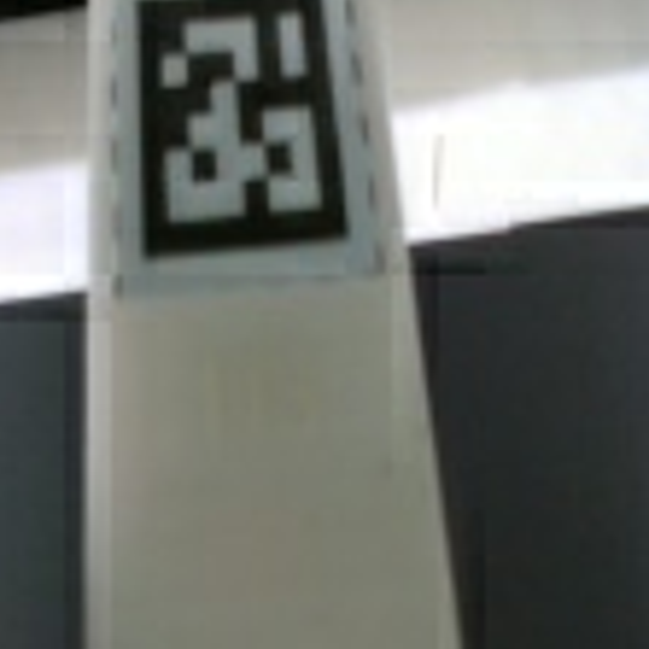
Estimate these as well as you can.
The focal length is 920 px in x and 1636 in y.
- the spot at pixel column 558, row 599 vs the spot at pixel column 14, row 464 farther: spot at pixel column 558, row 599
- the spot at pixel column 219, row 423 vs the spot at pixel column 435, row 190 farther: spot at pixel column 435, row 190
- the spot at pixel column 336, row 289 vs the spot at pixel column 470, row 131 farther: spot at pixel column 470, row 131
